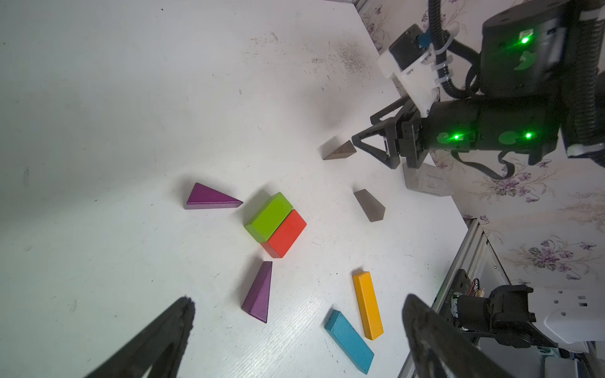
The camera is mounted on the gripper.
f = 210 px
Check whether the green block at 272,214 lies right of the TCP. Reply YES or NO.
NO
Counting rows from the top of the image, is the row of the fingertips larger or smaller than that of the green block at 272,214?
larger
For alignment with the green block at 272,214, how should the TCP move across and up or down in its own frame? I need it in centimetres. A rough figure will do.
4 left; 7 down
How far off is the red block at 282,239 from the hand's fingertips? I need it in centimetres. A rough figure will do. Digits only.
19
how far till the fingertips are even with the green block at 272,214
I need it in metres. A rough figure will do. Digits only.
0.17
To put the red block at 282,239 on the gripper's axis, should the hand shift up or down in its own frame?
down
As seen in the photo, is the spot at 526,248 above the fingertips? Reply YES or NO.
YES
